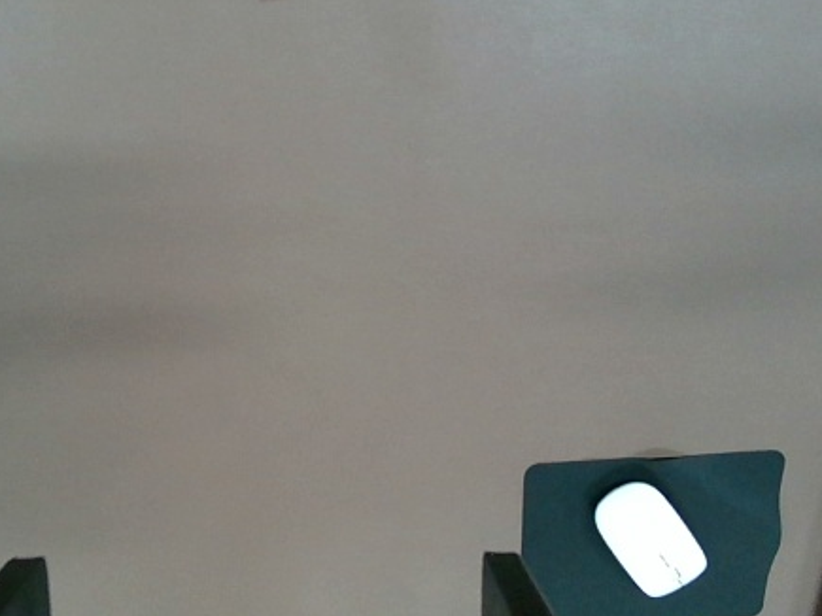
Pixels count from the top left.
The white mouse @ [639, 524] is approximately 56 millimeters in width.
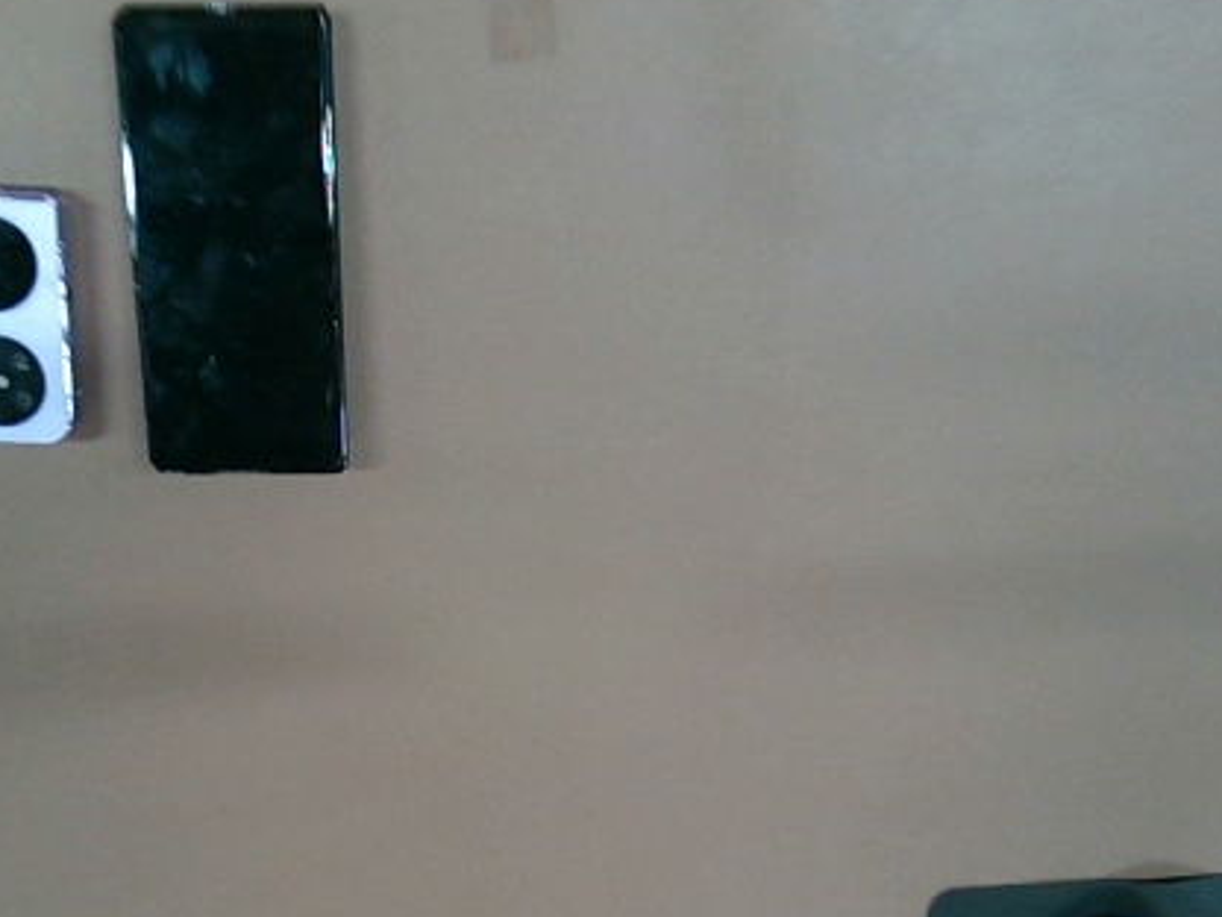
The phone @ [227, 89] is approximately 70 millimeters in width.
